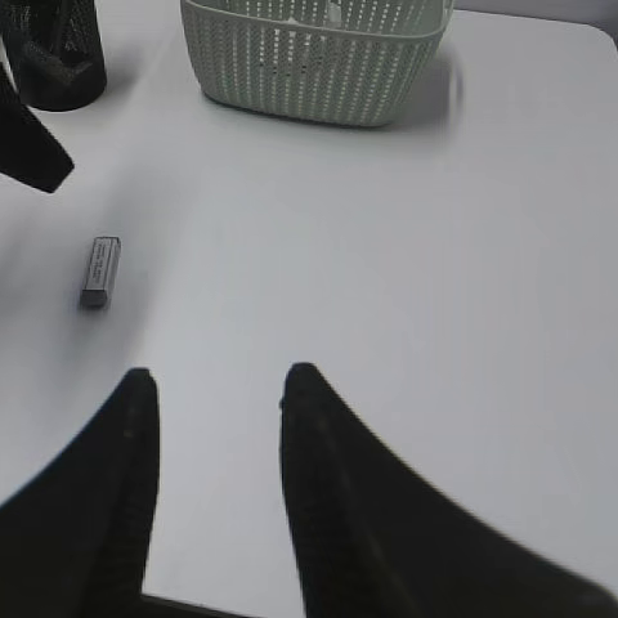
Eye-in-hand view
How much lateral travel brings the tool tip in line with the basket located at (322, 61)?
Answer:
78 mm to the right
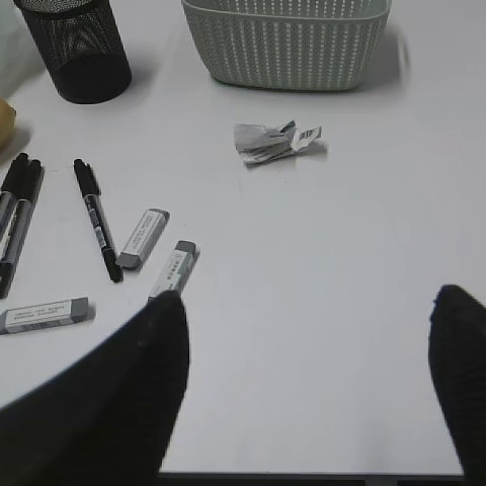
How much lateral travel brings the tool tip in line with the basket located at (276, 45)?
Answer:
26 mm to the left
